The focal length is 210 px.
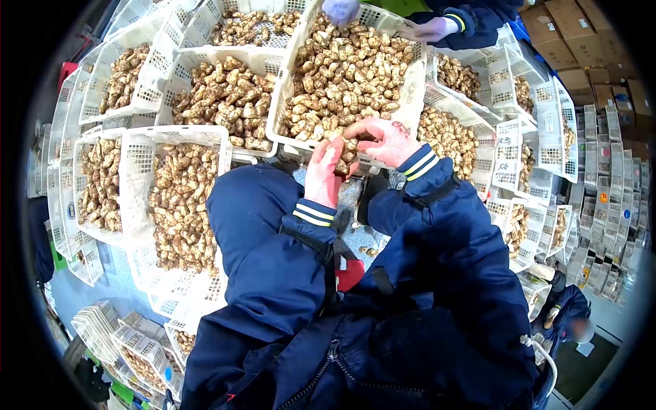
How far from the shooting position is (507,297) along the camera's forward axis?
0.198 metres

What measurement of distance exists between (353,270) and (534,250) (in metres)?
1.071

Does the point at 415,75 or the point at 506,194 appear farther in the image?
the point at 506,194

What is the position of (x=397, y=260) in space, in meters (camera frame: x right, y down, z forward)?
(0.121, 0.124, 0.448)

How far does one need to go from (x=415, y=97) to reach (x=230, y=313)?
24.79 inches

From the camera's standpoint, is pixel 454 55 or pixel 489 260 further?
pixel 454 55

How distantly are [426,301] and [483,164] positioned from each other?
0.755 metres

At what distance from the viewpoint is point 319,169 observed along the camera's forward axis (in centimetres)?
33.8

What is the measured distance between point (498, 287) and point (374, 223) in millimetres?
457

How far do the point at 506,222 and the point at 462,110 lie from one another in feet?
1.628

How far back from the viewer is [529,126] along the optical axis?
0.599m

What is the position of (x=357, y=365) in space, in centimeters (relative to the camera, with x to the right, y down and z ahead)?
(1.3, 14.7, 15.2)

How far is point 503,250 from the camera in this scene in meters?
0.280

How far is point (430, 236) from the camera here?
34.3cm

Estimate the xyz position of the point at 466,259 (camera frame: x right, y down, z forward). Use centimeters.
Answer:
(20.4, 9.0, 29.7)

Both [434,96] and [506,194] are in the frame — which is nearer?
[434,96]

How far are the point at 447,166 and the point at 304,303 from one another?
30.1cm

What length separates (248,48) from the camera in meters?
0.488

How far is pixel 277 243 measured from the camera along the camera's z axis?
281 mm

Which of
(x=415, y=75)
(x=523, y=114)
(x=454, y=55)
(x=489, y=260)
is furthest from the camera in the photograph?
(x=454, y=55)

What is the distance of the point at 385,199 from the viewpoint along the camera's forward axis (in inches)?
23.44

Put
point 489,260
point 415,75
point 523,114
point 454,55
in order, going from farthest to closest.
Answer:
point 454,55, point 523,114, point 415,75, point 489,260

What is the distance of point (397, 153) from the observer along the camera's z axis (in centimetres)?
30.9
